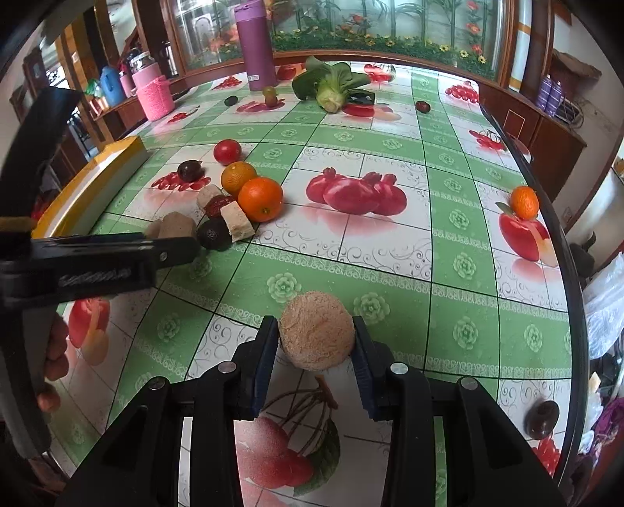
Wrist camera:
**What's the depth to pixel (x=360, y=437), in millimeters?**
100 mm from the camera.

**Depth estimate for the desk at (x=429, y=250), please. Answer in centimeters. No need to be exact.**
Depth: 16 cm.

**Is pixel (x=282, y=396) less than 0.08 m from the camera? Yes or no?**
No.

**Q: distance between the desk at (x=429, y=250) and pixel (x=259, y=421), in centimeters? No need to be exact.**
Somewhere around 16 cm.

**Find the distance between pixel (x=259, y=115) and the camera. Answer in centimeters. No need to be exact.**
32 cm.

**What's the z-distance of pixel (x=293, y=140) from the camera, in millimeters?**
I'd say 257 mm.

